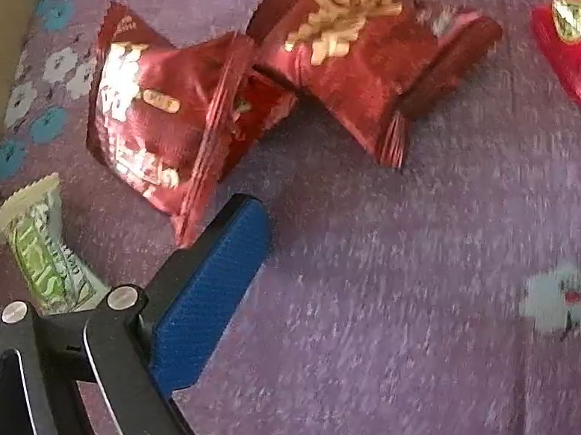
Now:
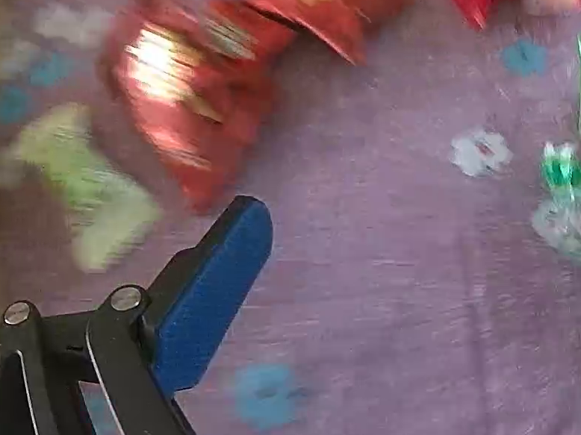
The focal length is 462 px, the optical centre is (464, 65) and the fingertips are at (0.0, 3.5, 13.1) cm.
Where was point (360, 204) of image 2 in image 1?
[385, 363]
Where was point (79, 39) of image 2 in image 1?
[77, 90]
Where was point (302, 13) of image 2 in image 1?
[317, 79]
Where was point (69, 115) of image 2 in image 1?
[49, 188]
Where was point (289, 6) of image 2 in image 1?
[301, 68]
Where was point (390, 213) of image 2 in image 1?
[426, 378]
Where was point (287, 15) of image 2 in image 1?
[298, 81]
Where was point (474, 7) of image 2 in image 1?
[574, 69]
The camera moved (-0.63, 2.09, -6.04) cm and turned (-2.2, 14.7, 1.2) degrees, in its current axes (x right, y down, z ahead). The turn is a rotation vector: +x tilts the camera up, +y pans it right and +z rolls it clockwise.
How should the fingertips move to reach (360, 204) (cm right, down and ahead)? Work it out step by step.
Match in image 1: (385, 363)
Lens distortion: too large to triangulate
Estimated depth ≈ 14.7 cm
Right of the camera ≈ -3.5 cm
Down from the camera ≈ 4.7 cm
Offset = (right, down, depth) - fingertips = (-3.5, 4.7, 14.7) - (0.0, 3.5, 13.1) = (-3.5, 1.2, 1.6) cm
If I closed now, would that point be between the fingertips? maybe
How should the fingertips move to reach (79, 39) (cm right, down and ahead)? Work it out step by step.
Match in image 1: (77, 90)
Lens distortion: too large to triangulate
Estimated depth ≈ 14.8 cm
Right of the camera ≈ -16.7 cm
Down from the camera ≈ -1.1 cm
Offset = (right, down, depth) - fingertips = (-16.7, -1.1, 14.8) - (0.0, 3.5, 13.1) = (-16.7, -4.6, 1.7) cm
If I closed now, would that point be between the fingertips? no
